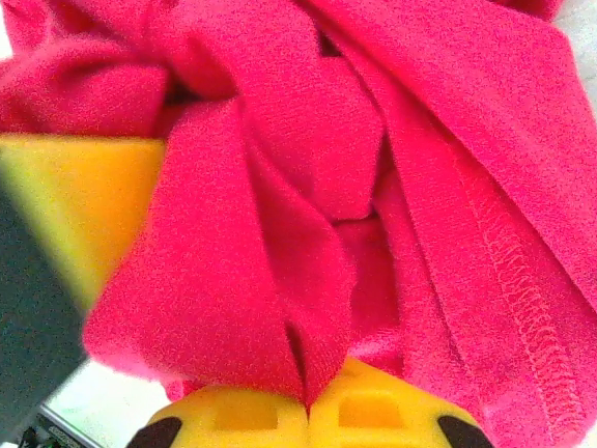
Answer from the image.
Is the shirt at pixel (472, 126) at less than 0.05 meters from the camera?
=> No.
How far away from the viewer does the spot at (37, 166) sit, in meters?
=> Around 0.063 meters.
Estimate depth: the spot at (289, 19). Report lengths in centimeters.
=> Maybe 8.8 centimeters.
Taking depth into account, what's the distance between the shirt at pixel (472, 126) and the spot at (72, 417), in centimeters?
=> Straight line: 45.2 centimeters.
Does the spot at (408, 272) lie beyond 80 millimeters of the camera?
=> Yes.
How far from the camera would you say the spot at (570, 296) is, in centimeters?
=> 10.3 centimeters or so.
